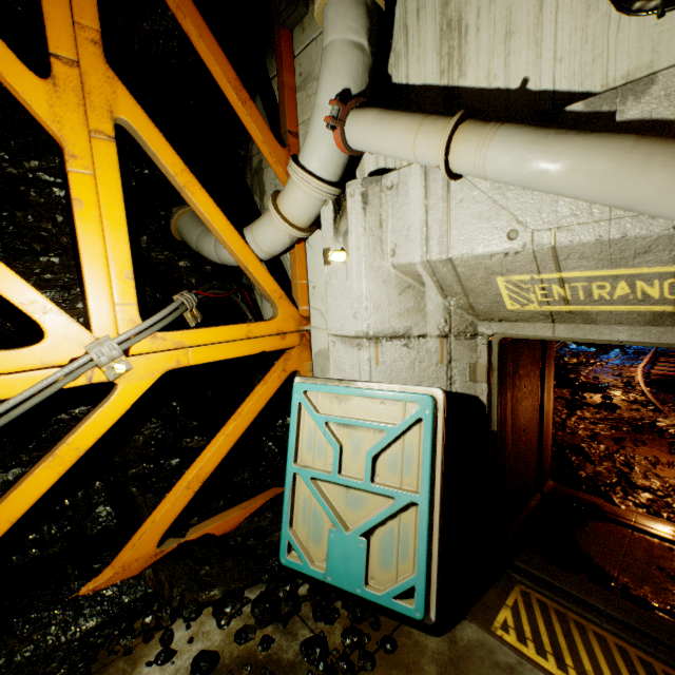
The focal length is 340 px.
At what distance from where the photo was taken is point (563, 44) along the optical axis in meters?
2.33

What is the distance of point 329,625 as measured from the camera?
3033 mm

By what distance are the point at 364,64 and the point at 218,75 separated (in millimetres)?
1839

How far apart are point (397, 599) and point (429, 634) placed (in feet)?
1.35

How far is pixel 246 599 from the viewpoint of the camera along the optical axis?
330 centimetres

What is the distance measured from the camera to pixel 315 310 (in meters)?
4.74

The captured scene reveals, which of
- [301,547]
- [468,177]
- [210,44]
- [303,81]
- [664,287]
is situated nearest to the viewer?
[664,287]

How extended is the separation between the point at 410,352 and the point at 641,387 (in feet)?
26.1

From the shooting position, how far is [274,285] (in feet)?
14.5

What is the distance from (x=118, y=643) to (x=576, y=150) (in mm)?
5069

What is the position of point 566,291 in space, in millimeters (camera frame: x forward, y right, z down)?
(2506, 1703, -341)

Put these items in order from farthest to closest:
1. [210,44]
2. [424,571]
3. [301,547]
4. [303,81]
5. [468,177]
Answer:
1. [303,81]
2. [210,44]
3. [301,547]
4. [424,571]
5. [468,177]

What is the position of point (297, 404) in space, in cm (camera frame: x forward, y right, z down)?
(360, -42, 71)

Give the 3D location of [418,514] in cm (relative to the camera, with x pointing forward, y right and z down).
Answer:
(297, 71, 156)

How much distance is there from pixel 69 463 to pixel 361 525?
2742mm

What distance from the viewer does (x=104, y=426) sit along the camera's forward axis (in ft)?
10.7

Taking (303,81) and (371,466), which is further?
(303,81)

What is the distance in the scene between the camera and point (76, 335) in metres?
3.07

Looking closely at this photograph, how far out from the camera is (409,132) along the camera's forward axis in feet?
8.59

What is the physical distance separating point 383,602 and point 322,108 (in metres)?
4.51

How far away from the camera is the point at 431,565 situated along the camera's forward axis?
2904 millimetres

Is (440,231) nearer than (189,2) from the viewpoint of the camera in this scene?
Yes

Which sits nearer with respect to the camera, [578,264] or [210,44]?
[578,264]
